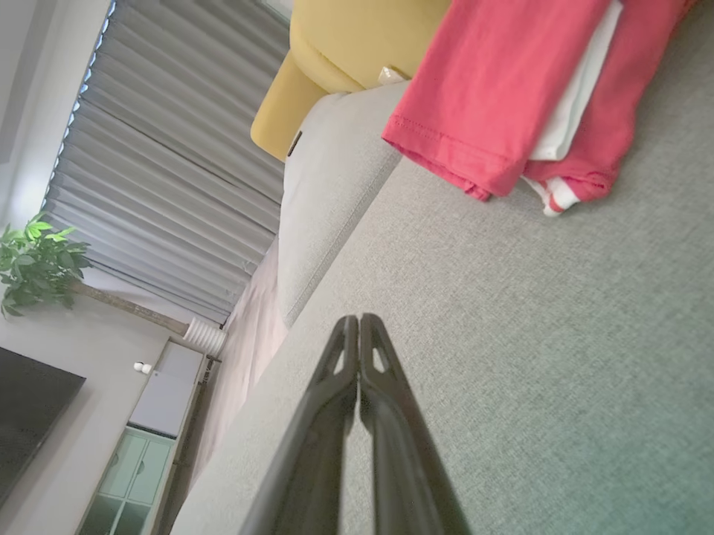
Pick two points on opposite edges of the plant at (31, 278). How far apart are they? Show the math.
Actual span ~ 76.3 cm
Opposite edges: (16, 316), (52, 231)
Span in the image = sqrt((52 - 16)**2 + (316 - 231)**2) = 92 px
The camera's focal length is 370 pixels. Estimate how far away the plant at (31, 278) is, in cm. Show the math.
Distance from the camera = focal length * actual span / span in the image = 370 * 76.3 / 92 = 306.9 cm
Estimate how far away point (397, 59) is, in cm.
76.8
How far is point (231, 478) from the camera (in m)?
0.39
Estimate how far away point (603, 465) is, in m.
0.12
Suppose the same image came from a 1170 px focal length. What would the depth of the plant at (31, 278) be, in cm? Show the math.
Distance from the camera = focal length * actual span / span in the image = 1170 * 76.3 / 92 = 970.3 cm
